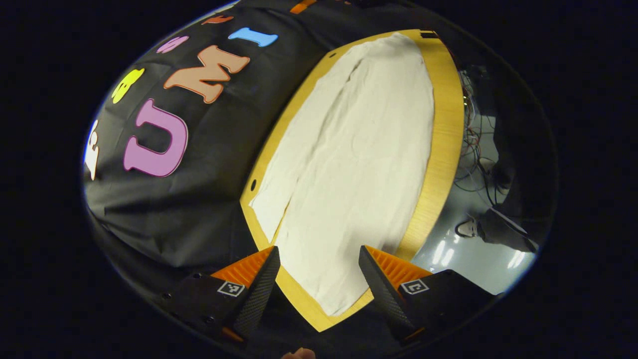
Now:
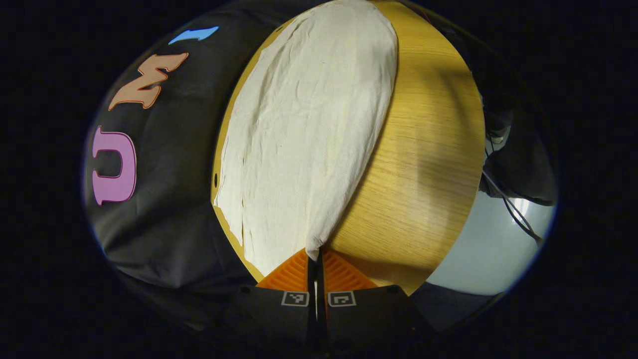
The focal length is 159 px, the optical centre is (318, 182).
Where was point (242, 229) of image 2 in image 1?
[277, 229]
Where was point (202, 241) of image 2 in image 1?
[220, 233]
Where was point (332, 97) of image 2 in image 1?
[375, 154]
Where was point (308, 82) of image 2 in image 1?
[361, 135]
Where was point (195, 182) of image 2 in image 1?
[232, 181]
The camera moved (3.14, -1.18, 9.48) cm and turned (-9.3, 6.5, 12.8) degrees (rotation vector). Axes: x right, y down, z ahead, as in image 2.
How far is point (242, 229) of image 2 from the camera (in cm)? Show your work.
Match in image 1: (277, 229)
Lens distortion: too large to triangulate
Depth ≈ 28.0 cm
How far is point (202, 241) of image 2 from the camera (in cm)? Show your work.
Match in image 1: (220, 233)
Lens distortion: too large to triangulate
Depth ≈ 48.7 cm
